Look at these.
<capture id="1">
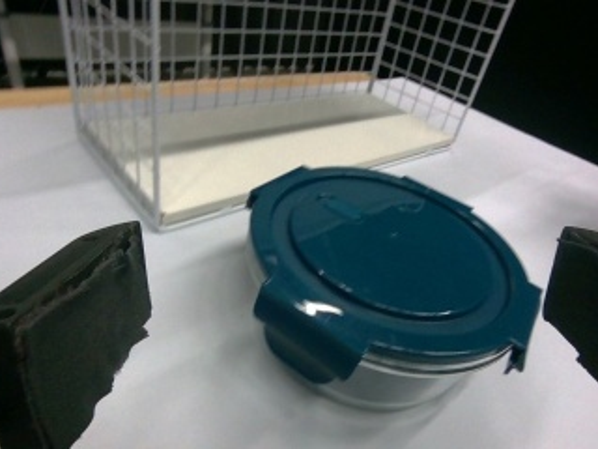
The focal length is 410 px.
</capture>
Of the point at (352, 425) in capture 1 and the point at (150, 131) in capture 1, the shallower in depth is the point at (352, 425) in capture 1.
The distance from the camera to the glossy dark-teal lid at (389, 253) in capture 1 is 20.1cm.
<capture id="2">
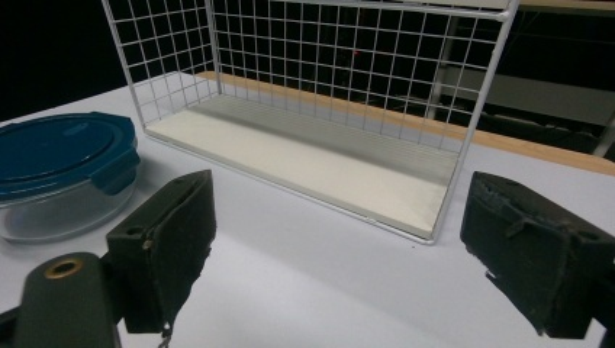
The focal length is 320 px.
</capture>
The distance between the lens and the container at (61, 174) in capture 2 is 25.0cm.
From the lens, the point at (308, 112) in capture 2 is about 49.6cm away.
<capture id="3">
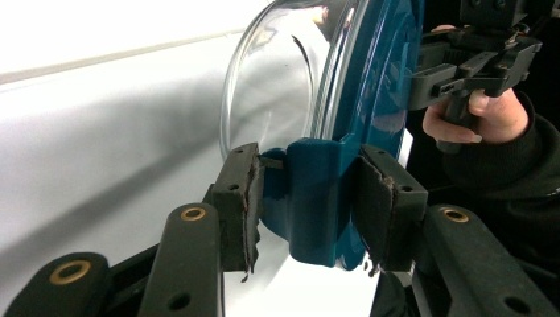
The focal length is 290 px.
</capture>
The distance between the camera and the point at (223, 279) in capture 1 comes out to 26.1cm.
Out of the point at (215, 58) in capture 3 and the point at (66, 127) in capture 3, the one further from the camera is the point at (215, 58) in capture 3.
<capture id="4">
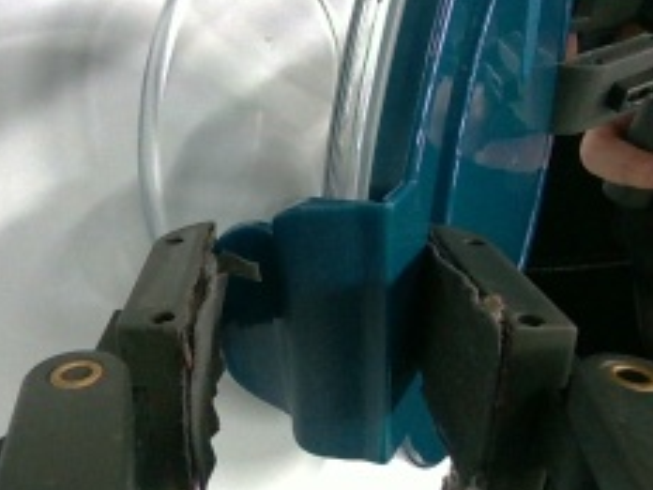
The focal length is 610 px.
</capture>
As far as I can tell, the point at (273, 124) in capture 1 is 43.6cm from the camera.
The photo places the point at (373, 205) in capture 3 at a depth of 8.4cm.
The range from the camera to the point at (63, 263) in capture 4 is 14.6cm.
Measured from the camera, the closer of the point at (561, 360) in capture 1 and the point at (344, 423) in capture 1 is the point at (344, 423) in capture 1.
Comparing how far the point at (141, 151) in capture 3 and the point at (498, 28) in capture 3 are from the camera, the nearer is the point at (141, 151) in capture 3.
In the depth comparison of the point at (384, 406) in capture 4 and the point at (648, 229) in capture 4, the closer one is the point at (384, 406) in capture 4.
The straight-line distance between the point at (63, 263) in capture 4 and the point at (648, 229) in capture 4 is 32.7cm.
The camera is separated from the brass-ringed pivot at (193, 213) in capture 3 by 7.1cm.
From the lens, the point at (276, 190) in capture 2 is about 34.6cm away.
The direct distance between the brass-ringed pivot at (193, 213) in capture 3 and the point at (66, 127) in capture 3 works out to 13.2cm.
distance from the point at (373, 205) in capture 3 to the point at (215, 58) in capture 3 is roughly 22.9cm
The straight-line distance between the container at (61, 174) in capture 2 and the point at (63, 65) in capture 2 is 53.4cm.
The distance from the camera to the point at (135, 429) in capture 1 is 17.8cm.
